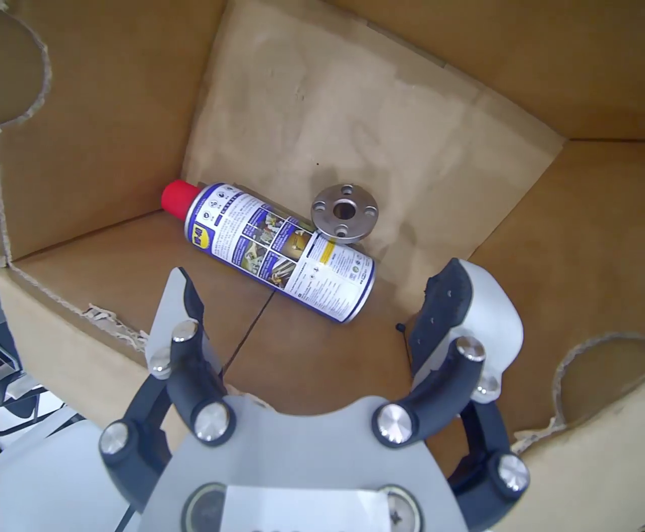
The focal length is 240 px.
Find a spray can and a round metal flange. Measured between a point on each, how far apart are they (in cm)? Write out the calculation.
Spray can: at (271, 251), depth ≈ 18.6 cm
Round metal flange: at (345, 213), depth ≈ 20.4 cm
Offset in the image plane ≈ 6.7 cm
Depth offset = 20.4 - 18.6 = 1.8 cm
Total distance = √(offset in the image plane² + depth offset²) = √(6.7² + 1.8²) = 6.9 cm
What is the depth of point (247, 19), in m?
0.18
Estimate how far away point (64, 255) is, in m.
0.15
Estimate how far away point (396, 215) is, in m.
0.22
